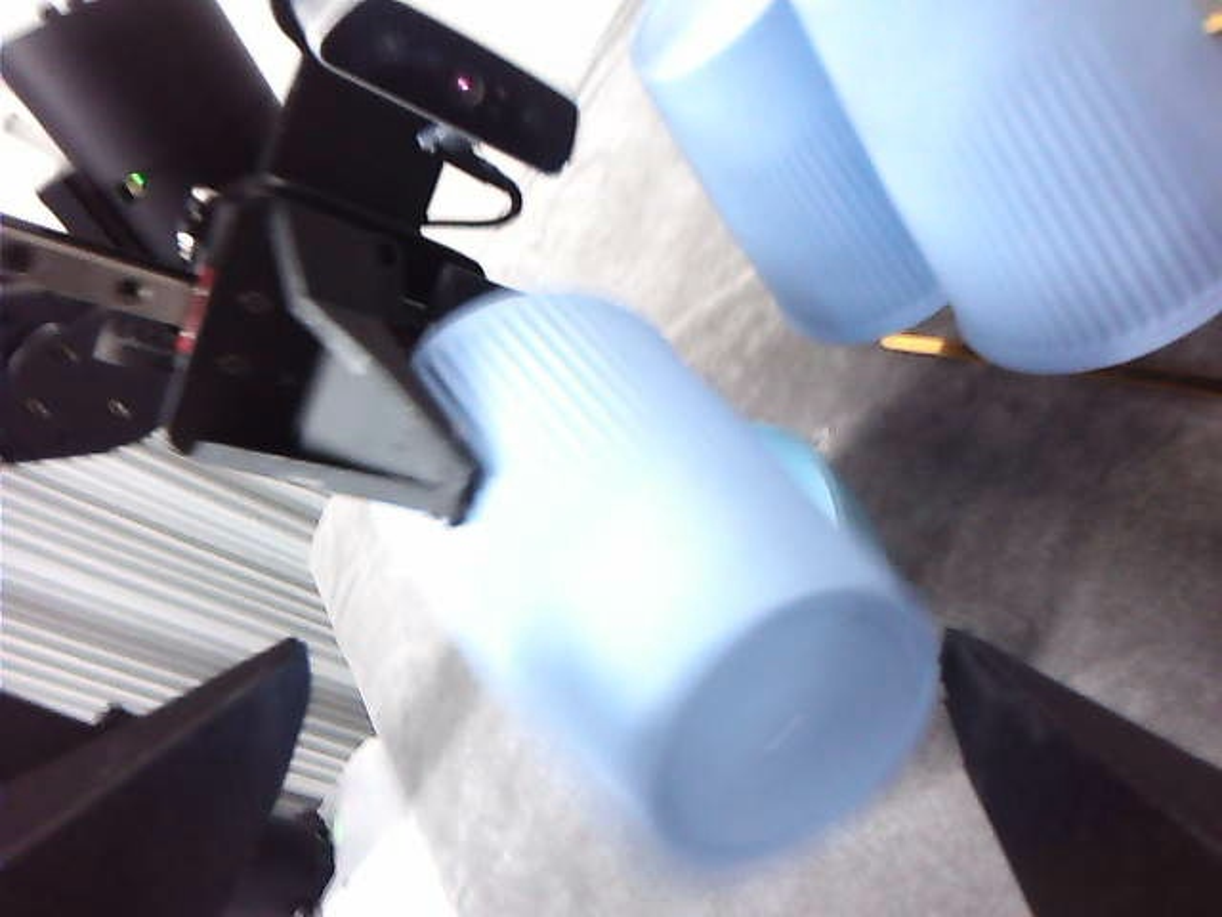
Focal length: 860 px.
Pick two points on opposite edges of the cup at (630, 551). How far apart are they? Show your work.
Physical size ≈ 13.1 cm
Endpoints: (420, 347), (877, 789)
Size in pixels = √((877 − 420)² + (789 − 347)²) = 636 px
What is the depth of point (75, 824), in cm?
7.8
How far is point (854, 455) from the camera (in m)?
0.32
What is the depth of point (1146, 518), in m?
0.23
